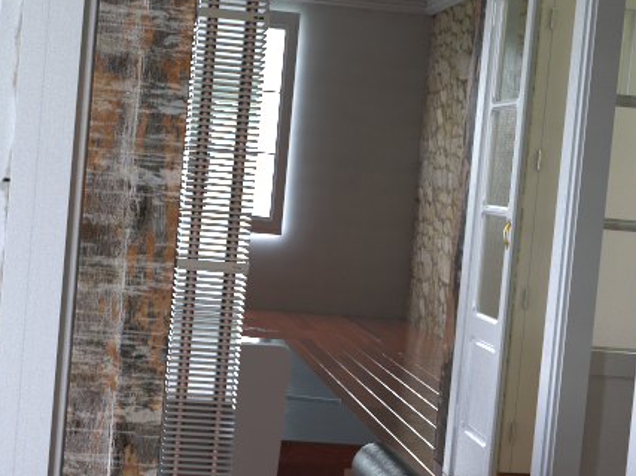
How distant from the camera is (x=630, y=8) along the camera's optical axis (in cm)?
460

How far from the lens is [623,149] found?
462 centimetres

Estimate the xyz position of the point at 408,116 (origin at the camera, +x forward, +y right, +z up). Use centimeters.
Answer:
(1205, 83, 111)

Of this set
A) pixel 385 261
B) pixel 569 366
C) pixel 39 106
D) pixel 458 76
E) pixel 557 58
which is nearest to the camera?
pixel 39 106

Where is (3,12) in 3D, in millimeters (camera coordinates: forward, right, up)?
(2068, -495, 355)

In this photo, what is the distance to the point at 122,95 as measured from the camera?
2084 mm

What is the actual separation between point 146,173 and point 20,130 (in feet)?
0.69

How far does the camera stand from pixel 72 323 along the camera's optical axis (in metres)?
2.13

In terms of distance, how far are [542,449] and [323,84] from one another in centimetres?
768

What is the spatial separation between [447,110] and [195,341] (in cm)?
924

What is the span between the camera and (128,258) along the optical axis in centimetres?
210

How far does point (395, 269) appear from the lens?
39.7ft

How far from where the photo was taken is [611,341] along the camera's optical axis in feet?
15.3

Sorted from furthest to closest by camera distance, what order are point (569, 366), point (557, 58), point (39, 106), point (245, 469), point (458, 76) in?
point (458, 76)
point (557, 58)
point (569, 366)
point (245, 469)
point (39, 106)

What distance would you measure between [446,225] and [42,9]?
8.99 meters

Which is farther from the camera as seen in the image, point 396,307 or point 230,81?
point 396,307

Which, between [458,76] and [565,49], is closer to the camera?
[565,49]

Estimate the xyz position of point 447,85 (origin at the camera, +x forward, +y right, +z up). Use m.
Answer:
(11.31, 1.11, 1.31)

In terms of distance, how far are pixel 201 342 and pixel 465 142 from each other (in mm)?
3987

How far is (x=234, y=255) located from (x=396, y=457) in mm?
1073

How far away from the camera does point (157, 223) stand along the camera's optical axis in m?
2.11

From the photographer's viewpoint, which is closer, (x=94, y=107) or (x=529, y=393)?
(x=94, y=107)

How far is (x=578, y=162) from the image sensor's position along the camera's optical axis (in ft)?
14.7
